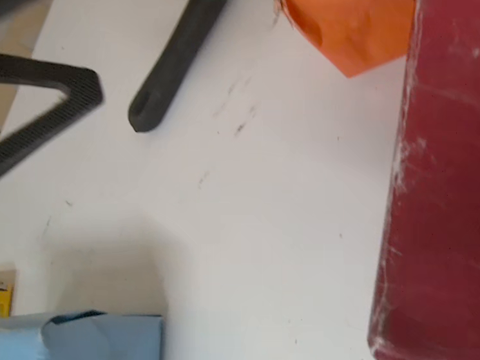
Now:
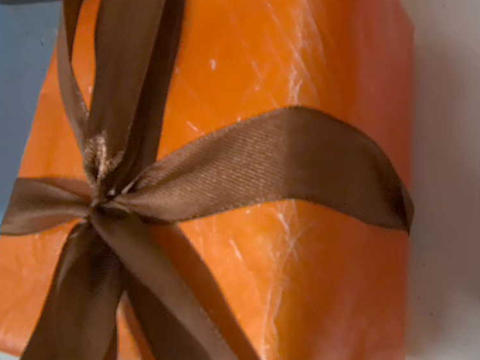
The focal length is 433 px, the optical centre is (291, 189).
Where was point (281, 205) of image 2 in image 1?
out of view
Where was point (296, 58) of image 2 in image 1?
out of view
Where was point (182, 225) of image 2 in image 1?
out of view
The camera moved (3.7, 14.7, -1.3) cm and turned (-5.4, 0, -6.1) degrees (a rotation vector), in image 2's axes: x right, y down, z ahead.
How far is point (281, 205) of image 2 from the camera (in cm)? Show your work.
Same point in image 1: out of view, so can't triangulate
Depth ≈ 10.0 cm
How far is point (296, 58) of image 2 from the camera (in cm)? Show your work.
Same point in image 1: out of view, so can't triangulate
Depth ≈ 10.7 cm
